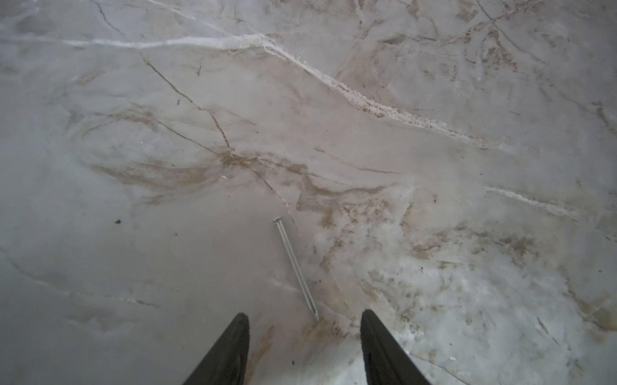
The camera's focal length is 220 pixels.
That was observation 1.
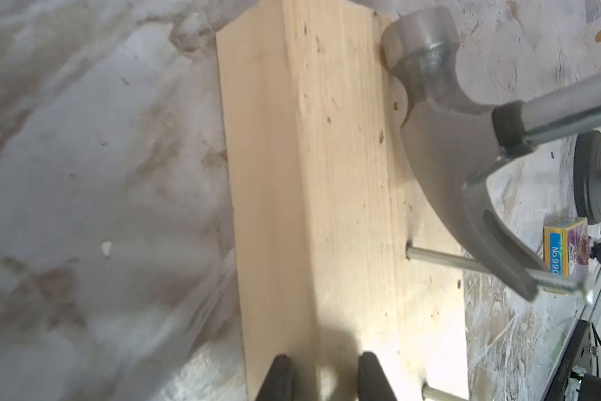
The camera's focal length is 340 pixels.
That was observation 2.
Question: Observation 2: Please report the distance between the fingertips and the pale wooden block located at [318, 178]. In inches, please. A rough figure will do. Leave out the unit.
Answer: 2

